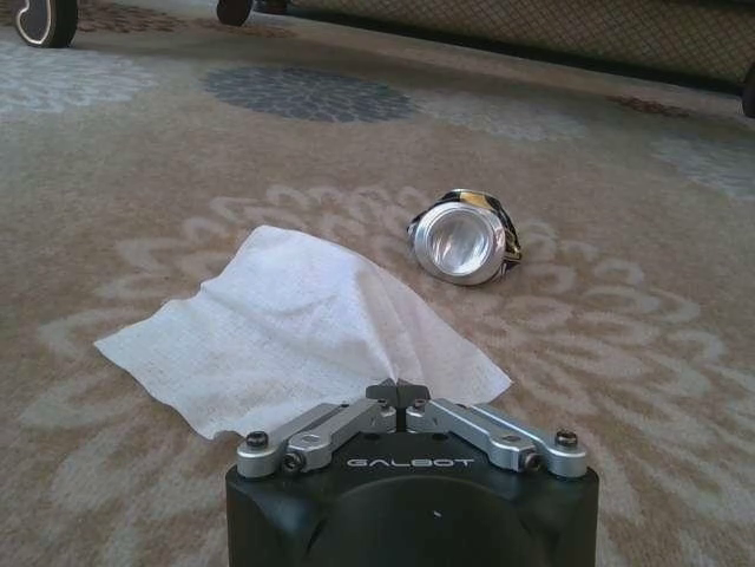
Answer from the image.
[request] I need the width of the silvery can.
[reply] Roughly 7.8 cm.
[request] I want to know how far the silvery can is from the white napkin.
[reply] Roughly 14.8 cm.
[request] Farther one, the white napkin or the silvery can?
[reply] The silvery can.
